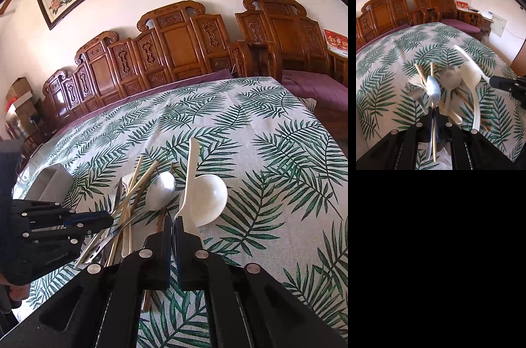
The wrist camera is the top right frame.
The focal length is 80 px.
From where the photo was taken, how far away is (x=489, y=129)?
0.126m

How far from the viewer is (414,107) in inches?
5.65

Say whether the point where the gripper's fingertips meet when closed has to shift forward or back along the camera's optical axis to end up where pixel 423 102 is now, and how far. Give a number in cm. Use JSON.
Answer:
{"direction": "forward", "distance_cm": 2.2}

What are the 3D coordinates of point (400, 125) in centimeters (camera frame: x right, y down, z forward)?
(-7.4, 7.5, 12.2)

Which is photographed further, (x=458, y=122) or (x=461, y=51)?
(x=461, y=51)

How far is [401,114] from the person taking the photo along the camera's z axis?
134 millimetres

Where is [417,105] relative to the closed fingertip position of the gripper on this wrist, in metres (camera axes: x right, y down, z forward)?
(-0.033, -0.002, 0.018)

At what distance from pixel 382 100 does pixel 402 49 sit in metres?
0.197

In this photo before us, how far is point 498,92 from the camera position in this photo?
0.176 meters

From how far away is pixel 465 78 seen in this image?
178 millimetres

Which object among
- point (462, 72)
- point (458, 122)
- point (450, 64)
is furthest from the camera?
point (450, 64)

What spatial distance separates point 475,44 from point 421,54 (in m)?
0.234

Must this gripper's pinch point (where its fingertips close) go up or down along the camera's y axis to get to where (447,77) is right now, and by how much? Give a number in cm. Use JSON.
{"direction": "up", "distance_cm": 5.6}

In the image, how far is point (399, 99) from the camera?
5.90 inches

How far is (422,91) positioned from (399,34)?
39.7 cm

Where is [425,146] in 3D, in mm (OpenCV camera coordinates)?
(-25, 105, 106)

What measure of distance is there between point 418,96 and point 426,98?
21 millimetres

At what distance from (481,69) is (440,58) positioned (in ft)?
0.413

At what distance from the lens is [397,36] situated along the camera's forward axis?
1.061 ft

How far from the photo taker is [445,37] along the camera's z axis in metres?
0.306

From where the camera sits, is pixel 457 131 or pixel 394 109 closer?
pixel 457 131

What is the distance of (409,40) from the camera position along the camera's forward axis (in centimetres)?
28.9

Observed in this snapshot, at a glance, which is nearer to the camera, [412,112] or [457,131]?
[457,131]

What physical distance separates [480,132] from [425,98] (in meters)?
0.131

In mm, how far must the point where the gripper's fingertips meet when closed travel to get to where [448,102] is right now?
37

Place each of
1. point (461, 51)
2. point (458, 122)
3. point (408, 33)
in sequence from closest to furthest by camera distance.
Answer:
point (458, 122) < point (461, 51) < point (408, 33)

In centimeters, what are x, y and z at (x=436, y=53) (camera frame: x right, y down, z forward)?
(-1.2, -9.9, 23.6)
